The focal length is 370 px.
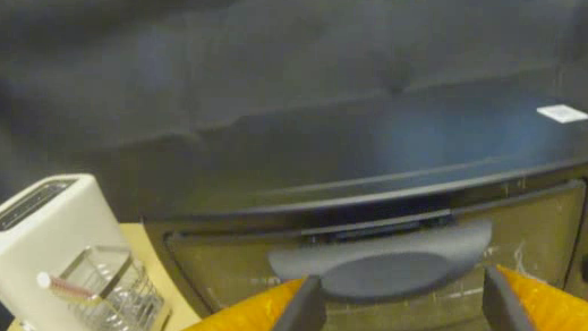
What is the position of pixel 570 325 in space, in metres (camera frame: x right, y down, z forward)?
(0.078, 0.062, 0.078)

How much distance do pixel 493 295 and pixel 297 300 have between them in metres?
0.078

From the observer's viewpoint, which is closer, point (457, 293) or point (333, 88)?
point (457, 293)

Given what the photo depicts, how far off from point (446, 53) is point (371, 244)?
1.430 feet

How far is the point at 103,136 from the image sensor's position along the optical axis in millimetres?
573

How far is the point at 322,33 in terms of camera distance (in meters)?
0.502

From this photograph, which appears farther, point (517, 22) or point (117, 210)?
point (117, 210)

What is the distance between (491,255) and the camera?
204mm

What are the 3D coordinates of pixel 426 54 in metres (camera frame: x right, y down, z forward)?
(0.198, -0.191, 0.500)

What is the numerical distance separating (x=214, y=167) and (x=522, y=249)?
238mm

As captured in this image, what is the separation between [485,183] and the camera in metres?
0.184

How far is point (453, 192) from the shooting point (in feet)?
0.617

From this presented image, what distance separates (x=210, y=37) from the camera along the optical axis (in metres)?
0.513

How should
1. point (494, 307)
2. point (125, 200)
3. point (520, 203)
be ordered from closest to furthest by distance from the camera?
point (494, 307)
point (520, 203)
point (125, 200)

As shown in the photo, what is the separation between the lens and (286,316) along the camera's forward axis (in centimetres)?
12.0

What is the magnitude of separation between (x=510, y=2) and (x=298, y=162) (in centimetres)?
48.6

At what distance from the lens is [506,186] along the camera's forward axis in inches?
7.20

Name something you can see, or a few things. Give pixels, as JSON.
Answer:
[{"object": "handle", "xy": [381, 264]}]
